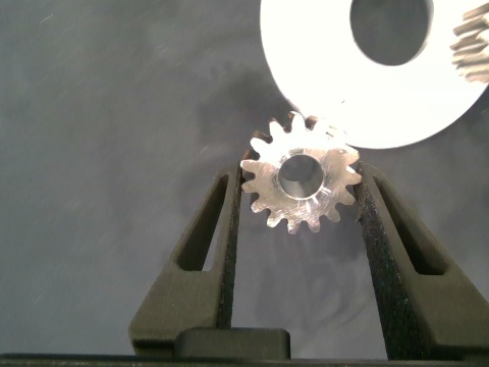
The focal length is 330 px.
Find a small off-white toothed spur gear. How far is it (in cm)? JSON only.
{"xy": [301, 199], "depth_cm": 11.6}
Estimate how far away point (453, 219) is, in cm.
21.9
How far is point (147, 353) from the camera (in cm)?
6.5
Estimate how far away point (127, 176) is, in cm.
19.0
